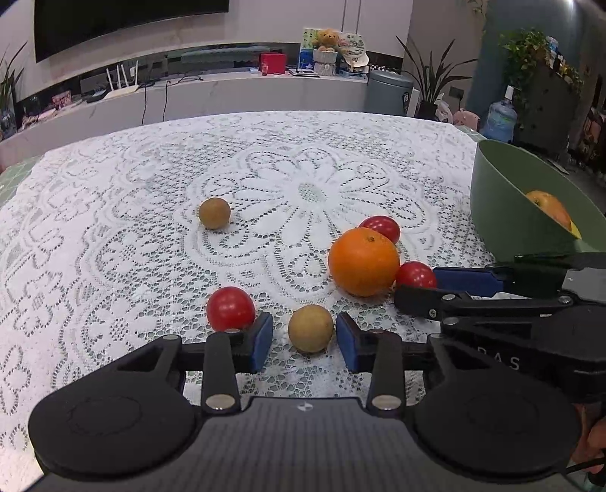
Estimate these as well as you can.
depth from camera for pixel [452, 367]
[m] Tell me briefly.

0.068 metres from the camera.

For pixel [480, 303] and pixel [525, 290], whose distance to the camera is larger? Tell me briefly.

Probably pixel [525, 290].

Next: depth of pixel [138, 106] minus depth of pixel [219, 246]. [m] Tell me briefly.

It's 0.935 metres farther away.

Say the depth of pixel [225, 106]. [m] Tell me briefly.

1.326 metres from the camera.

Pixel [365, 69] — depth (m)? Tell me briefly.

Depth: 1.483 metres.

